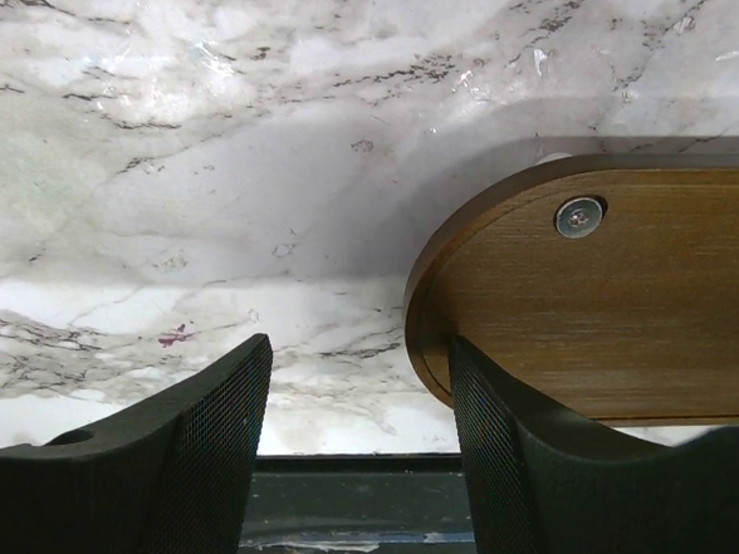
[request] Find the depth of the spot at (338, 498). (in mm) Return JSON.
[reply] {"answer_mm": 253}
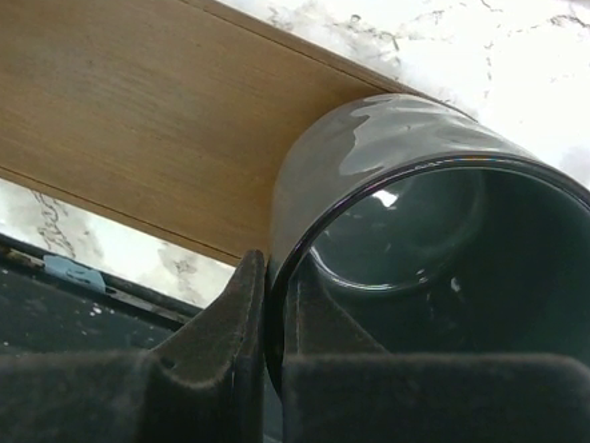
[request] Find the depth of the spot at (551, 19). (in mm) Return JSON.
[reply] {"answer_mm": 218}
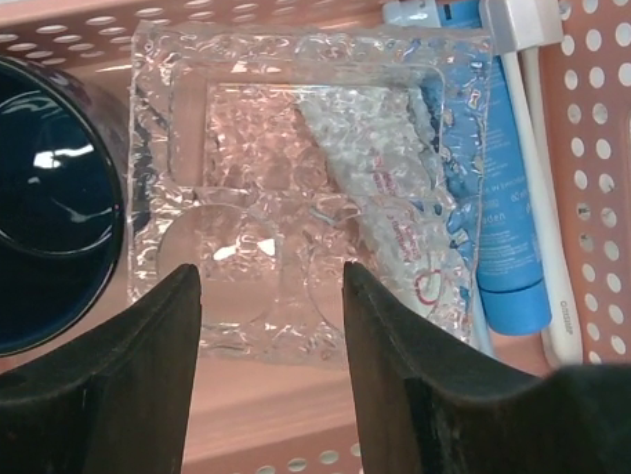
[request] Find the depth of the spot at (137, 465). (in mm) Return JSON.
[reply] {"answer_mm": 88}
